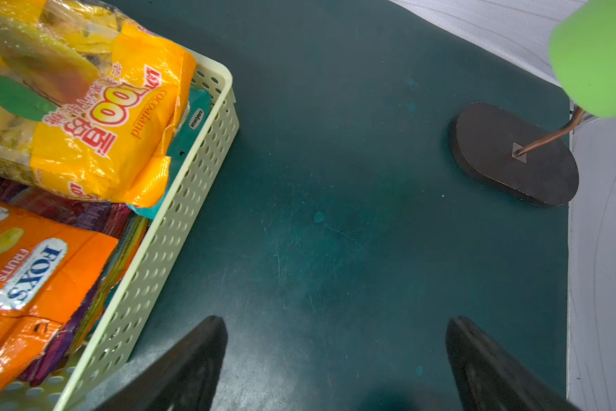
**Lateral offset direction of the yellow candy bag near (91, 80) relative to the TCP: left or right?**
Left

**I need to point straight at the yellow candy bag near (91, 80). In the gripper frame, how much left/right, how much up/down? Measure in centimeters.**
Left by 18.6 cm; up by 8.4 cm

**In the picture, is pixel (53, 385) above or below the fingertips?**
Below

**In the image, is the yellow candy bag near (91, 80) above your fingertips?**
Yes

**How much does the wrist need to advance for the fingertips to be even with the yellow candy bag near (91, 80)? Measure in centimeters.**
13.2 cm

